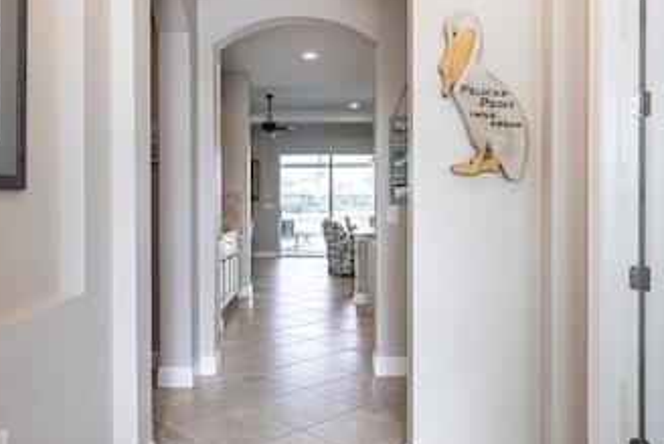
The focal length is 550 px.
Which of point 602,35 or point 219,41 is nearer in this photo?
point 602,35

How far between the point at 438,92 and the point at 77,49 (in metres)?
1.37

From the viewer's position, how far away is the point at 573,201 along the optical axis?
209 centimetres

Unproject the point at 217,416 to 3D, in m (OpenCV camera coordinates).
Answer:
(-0.65, 1.10, 3.12)

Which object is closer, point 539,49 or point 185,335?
point 539,49

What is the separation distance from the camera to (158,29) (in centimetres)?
357

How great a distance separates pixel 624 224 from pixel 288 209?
1124cm

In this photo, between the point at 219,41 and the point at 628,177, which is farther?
the point at 219,41

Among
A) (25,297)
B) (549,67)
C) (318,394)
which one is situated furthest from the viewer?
(318,394)

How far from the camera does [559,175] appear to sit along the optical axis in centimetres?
210

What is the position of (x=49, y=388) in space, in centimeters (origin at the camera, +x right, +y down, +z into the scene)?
(-90, 53, 173)

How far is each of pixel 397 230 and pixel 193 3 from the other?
2039 millimetres

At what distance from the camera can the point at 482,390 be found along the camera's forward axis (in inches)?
88.4

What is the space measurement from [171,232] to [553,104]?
246cm

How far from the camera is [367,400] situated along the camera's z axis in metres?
3.40

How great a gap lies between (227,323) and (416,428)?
3675mm

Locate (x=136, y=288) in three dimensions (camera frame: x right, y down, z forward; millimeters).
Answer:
(-826, 281, 2312)

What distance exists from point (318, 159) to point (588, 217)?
1097 cm

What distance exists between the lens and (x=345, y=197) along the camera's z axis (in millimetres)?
13014

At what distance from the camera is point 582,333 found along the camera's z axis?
6.89 ft

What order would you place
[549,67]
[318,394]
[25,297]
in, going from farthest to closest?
[318,394]
[549,67]
[25,297]

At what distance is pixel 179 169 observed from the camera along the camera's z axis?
361 centimetres

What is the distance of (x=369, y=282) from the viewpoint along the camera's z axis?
21.1 ft
